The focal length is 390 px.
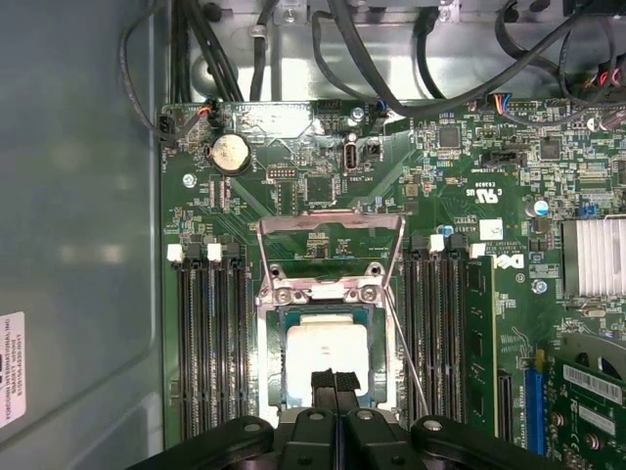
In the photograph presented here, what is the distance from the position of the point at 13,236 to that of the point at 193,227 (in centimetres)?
10.9

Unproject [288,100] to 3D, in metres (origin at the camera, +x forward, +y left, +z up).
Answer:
(0.233, 0.015, 0.084)

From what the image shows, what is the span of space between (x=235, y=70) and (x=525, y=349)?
23.6 cm

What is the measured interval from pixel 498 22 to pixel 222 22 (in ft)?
0.529

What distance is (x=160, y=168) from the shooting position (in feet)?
0.712

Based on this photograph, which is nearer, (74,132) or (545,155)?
(74,132)

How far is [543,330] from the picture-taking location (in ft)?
0.715

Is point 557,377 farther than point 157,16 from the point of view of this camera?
No

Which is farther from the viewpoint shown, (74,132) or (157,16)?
(157,16)

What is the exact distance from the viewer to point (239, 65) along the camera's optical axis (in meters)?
0.235

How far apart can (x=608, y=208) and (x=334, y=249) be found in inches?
6.31

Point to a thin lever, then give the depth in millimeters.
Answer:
(410, 364), 214 millimeters

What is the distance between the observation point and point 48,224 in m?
0.125

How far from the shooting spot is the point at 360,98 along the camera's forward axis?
219mm

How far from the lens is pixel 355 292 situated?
21.3 centimetres

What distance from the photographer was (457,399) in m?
0.214

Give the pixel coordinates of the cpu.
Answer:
(329, 344)

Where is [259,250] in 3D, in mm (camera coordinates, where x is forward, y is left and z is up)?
(217, 30, -6)

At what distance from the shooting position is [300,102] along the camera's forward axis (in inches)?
8.64

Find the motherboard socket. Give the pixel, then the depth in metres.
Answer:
(273, 362), 0.214 metres
